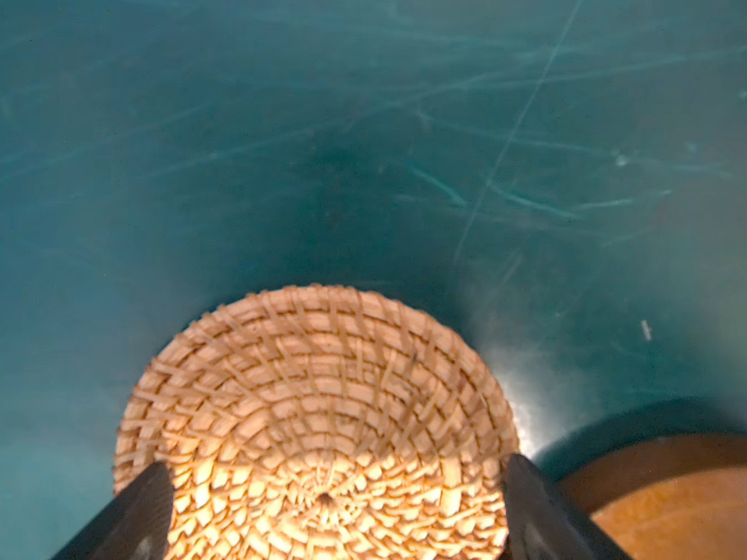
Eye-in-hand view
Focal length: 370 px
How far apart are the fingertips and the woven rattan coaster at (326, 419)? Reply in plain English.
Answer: Straight-line range from the fingertips to the woven rattan coaster at (326, 419): 0.5 inches.
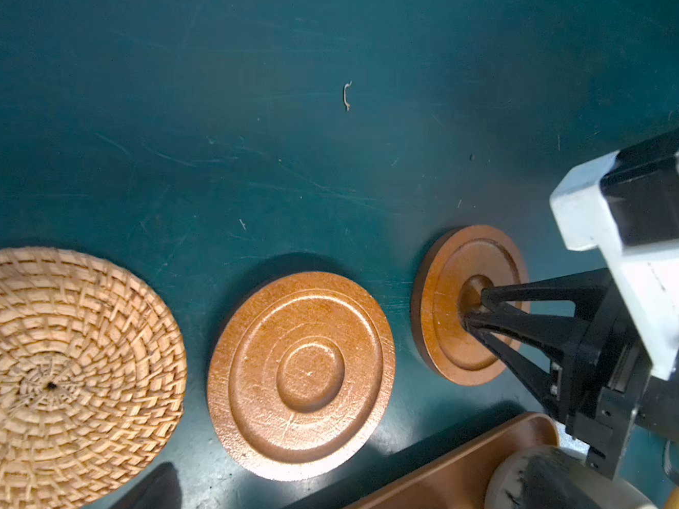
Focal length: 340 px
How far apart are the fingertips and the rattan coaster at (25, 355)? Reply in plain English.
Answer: Straight-line range from the fingertips to the rattan coaster at (25, 355): 5.4 inches.
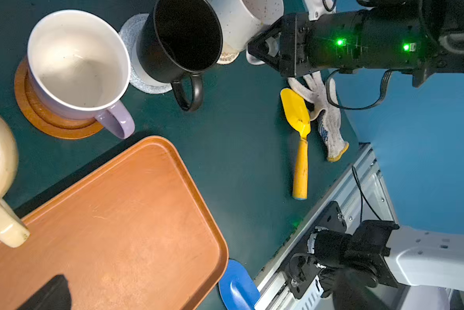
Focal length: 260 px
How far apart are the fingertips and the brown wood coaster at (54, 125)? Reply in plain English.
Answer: Straight-line range from the fingertips to the brown wood coaster at (54, 125): 10.3 inches.
